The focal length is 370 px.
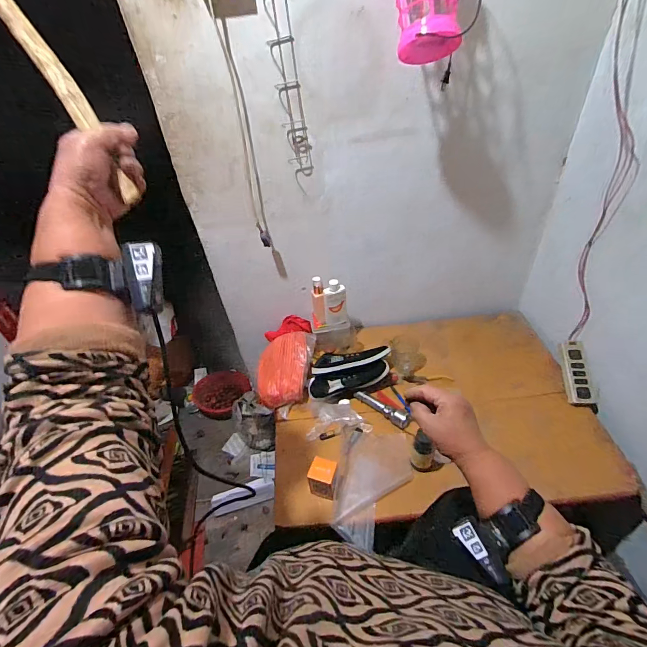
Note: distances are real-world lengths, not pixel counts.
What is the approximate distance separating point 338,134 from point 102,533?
34.98 inches

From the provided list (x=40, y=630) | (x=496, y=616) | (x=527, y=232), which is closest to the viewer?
(x=40, y=630)

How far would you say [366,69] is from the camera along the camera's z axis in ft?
2.60

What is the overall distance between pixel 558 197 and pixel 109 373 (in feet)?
3.84

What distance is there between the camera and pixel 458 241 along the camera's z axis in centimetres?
110.3

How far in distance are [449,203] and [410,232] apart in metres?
0.13

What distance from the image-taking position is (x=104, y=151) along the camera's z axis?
0.39m

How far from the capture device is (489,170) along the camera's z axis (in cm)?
98.5

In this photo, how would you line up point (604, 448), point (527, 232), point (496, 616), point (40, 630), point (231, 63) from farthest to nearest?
point (527, 232) → point (604, 448) → point (231, 63) → point (496, 616) → point (40, 630)

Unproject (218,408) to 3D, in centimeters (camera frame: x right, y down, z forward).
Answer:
(-43.1, 34.9, 151.4)

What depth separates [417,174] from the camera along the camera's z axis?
3.195ft

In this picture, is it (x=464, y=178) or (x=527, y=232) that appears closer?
(x=464, y=178)

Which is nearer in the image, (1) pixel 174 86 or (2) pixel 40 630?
(2) pixel 40 630

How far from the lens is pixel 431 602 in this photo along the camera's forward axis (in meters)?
0.29

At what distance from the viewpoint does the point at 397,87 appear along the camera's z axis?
0.82 meters

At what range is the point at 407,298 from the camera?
1.22m

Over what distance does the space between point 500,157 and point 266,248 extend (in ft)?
2.20

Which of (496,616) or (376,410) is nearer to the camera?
(496,616)

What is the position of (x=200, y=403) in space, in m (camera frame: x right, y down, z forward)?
(-0.537, 0.350, 1.610)

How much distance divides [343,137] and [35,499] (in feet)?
2.90

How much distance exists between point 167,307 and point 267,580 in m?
1.55

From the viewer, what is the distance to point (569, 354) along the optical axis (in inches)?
40.37

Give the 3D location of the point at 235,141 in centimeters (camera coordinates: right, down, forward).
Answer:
(-20.1, -41.5, 84.3)
